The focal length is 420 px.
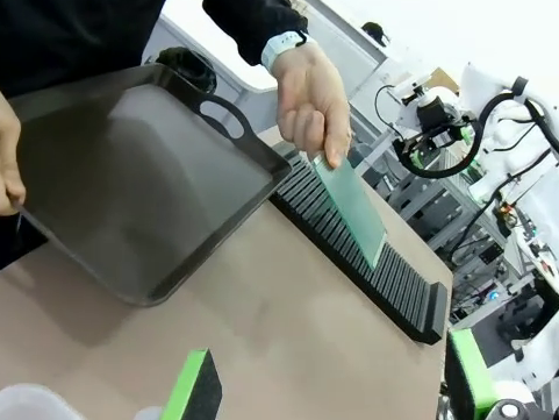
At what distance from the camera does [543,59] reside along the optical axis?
3.180 metres

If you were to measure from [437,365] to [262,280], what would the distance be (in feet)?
1.339

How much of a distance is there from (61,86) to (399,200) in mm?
2641

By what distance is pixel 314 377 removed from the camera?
0.541 m

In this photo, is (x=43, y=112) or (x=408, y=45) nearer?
(x=43, y=112)

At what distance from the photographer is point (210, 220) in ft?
1.692

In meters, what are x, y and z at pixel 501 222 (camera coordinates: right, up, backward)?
(1.406, -0.069, -2.422)

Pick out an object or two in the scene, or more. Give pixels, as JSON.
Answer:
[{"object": "held PCB", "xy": [350, 207]}]

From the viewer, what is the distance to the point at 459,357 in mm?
111

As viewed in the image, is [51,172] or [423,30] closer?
[51,172]

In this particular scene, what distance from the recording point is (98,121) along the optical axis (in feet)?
1.644

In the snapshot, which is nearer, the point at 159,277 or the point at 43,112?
the point at 159,277

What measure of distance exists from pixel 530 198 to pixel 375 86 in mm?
1948

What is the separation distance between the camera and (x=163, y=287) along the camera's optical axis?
15.51 inches

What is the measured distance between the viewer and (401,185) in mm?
3079

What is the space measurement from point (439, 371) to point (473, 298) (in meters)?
2.363

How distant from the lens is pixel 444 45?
3.493 metres

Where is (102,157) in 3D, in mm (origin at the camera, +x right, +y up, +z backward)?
(-209, 63, -469)
